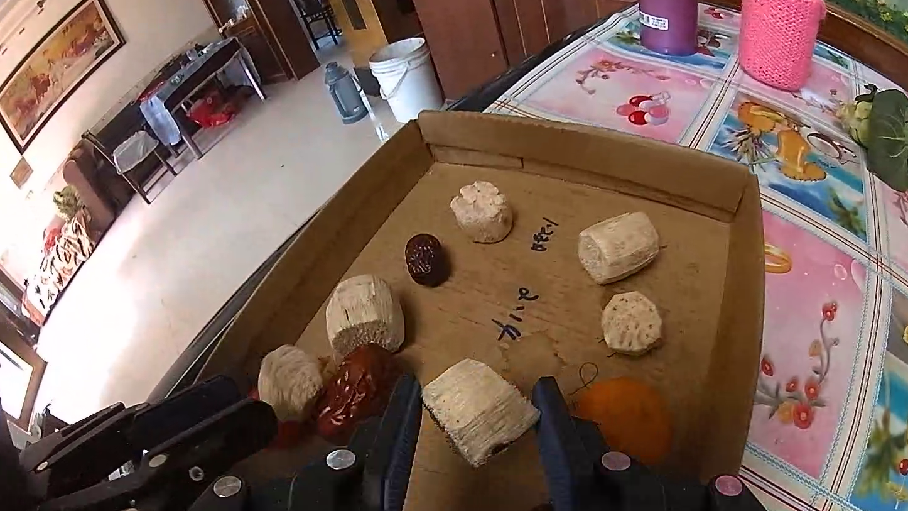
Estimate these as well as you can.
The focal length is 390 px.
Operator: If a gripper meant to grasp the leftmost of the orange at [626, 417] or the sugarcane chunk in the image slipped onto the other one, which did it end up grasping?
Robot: The orange
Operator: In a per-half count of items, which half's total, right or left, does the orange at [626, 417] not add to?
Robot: Left
